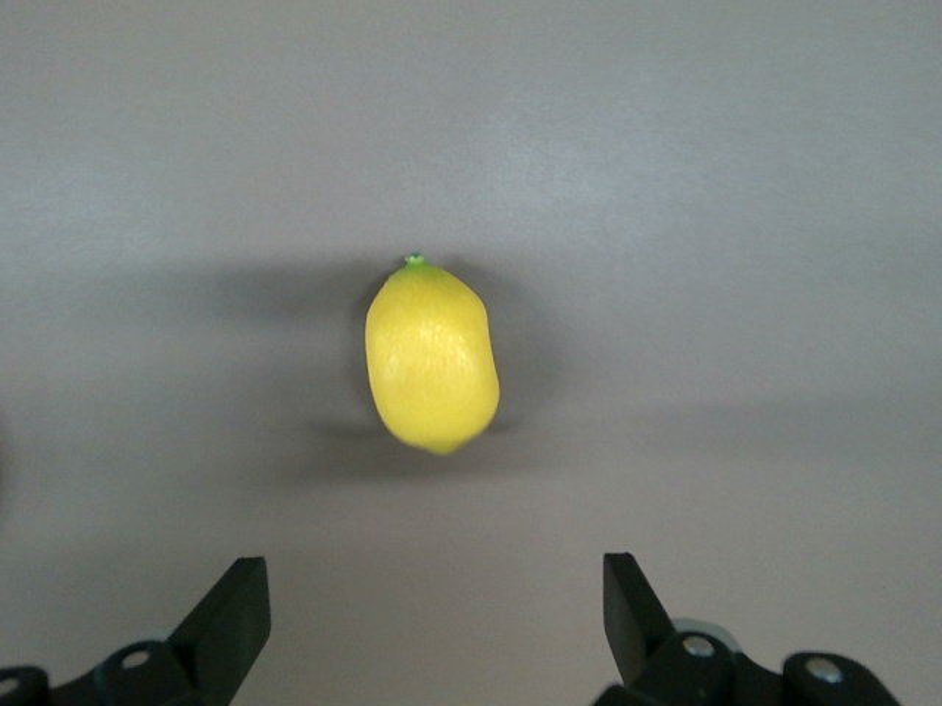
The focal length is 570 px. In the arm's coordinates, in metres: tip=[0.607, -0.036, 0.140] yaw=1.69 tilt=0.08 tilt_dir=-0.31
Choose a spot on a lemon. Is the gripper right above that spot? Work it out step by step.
Lemon: pixel (433, 359)
Spot straight below the gripper: (456, 443)
Gap right in the picture ≈ -0.008 m
Gap up in the picture ≈ 0.041 m
Picture right, in the arm's axes = (cos(yaw), sin(yaw)) = (cos(1.69), sin(1.69)) = (-0.119, 0.993)
Picture up, in the arm's axes = (-sin(yaw), cos(yaw)) = (-0.993, -0.119)
Move = gap right × picture right + gap up × picture up = -0.008 × (-0.119, 0.993) + 0.041 × (-0.993, -0.119) = (-0.040, -0.013) m
New position = tip + move = (0.607, -0.036) + (-0.040, -0.013) = (0.567, -0.049) m
Distance to move = √((-0.040)² + (-0.013)²) = 0.042 m
Lined up (within 0.02 m)? 0.042 ≥ 0.02, so no
